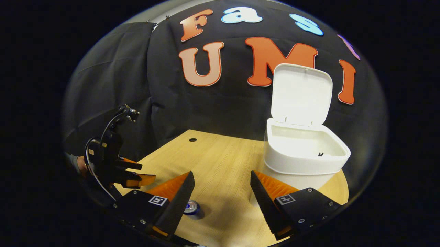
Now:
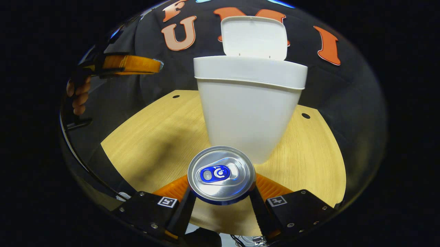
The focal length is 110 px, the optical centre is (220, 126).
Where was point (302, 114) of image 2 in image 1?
hidden
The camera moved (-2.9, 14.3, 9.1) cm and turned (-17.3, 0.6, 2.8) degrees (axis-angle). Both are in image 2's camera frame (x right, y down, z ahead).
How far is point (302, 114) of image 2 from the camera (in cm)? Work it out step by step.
Same point in image 1: hidden, so can't triangulate
Depth ≈ 47.2 cm
